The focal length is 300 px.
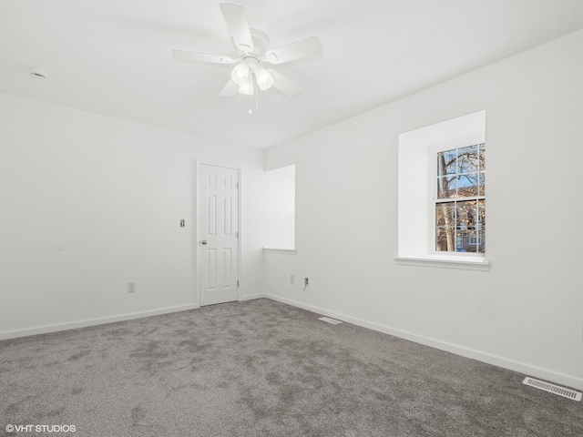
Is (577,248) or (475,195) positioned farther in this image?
(475,195)

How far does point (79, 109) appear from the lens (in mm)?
3529

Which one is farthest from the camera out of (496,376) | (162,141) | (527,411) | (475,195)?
(162,141)

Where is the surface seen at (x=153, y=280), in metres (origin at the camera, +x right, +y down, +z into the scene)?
(-1.85, 0.84, 4.01)

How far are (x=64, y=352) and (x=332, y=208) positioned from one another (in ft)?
10.5

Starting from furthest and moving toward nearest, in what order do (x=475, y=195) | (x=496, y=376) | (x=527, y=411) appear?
(x=475, y=195) → (x=496, y=376) → (x=527, y=411)

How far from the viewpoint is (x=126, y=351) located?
275 cm

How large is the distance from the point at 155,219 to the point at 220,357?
2.24 meters

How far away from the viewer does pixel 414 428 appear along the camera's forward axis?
1674mm

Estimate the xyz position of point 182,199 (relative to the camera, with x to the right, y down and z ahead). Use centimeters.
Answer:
(-157, -27, 429)

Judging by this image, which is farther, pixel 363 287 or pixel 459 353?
pixel 363 287

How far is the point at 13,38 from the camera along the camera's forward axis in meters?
2.23

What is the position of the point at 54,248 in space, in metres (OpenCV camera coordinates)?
(-2.67, 0.34, 3.36)

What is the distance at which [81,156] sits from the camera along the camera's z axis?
140 inches

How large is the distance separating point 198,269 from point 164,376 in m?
2.18

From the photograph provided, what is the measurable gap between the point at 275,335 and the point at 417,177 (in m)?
2.37

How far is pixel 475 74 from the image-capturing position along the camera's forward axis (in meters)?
2.63

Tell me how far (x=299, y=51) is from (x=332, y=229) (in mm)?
2391

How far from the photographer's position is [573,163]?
84.0 inches

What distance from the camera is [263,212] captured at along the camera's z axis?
5168 millimetres

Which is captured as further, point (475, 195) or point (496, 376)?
point (475, 195)

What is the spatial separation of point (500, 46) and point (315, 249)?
2.88 m

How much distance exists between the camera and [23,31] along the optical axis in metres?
2.14
